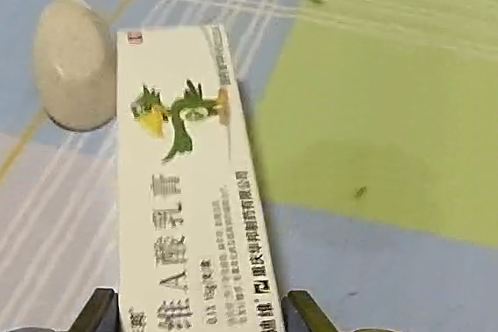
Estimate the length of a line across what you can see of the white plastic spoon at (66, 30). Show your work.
Real span ~ 3.0 cm
Edges: (35, 31), (110, 30)
Span in the image = sqrt((110 - 35)**2 + (31 - 30)**2) = 75 px
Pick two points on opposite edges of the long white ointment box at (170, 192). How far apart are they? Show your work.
Real span ~ 3.4 cm
Edges: (118, 197), (258, 185)
Span in the image = sqrt((258 - 118)**2 + (197 - 185)**2) = 141 px
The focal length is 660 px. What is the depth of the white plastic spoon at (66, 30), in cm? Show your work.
Depth = focal length * real span / span in the image = 660 * 3.0 / 75 = 26.4 cm
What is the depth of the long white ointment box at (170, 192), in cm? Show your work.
Depth = focal length * real span / span in the image = 660 * 3.4 / 141 = 15.9 cm
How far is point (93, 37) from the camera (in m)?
0.25
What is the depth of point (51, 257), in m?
0.20
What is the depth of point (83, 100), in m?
0.24
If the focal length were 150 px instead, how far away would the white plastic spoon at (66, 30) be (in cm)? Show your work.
Depth = focal length * real span / span in the image = 150 * 3.0 / 75 = 6.0 cm
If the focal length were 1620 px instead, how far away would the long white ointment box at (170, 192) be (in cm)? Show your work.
Depth = focal length * real span / span in the image = 1620 * 3.4 / 141 = 39.1 cm
